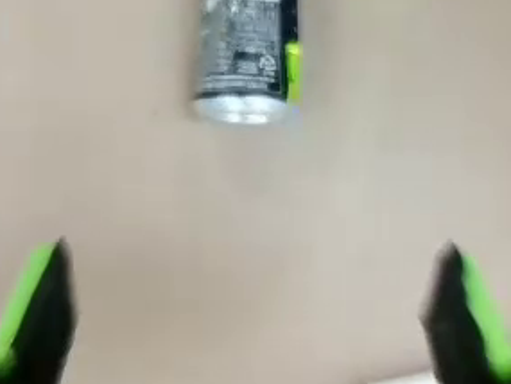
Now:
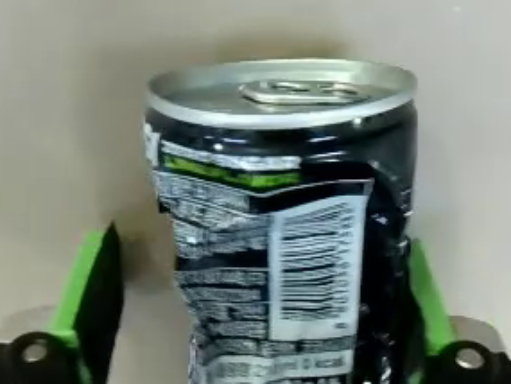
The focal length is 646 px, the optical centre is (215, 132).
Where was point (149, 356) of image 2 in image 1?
[172, 72]
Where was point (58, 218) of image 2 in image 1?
[144, 5]
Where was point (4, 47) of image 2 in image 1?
out of view
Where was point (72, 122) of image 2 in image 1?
out of view
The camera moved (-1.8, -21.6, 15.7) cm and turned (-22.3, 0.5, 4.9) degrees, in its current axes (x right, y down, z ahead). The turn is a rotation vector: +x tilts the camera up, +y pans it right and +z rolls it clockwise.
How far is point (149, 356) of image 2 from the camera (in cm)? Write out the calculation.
Same point in image 1: (172, 72)
Lens distortion: too large to triangulate
Depth ≈ 15.4 cm
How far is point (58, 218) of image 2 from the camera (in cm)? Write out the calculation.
Same point in image 1: (144, 5)
Lens distortion: small
Corrected for the turn = (144, 5) rotated by (22.3, -0.5, -4.9) degrees = (101, -286)
Shift in y = -286 - 218 = -504 px
Pixels from centre = -286 - 132 = -418 px
Depth = (focal length * move down - pixels from centre * move ahead) / shift = (646 * (-21.6) - (-418) * 15.7) / (-504) = (-13953.6 - (-6562.6)) / (-504) = -7391 / (-504) = 14.7 cm
